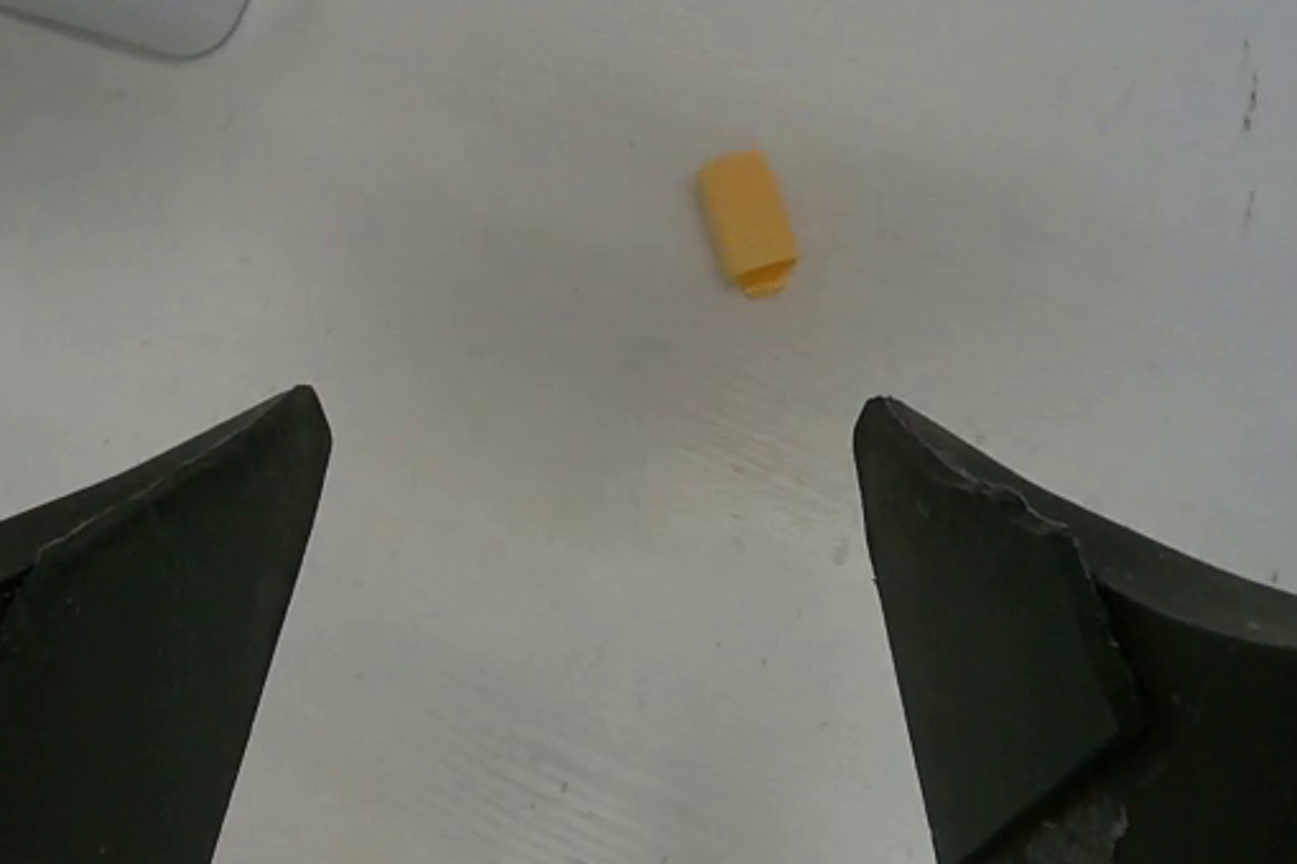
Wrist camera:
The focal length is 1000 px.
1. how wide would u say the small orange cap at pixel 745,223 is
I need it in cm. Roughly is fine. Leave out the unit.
3
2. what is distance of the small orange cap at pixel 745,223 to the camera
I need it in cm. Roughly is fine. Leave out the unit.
31
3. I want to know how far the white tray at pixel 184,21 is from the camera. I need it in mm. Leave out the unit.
343
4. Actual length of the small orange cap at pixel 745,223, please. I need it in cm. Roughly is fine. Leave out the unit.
5
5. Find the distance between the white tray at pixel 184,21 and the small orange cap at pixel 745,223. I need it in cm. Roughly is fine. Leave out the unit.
21
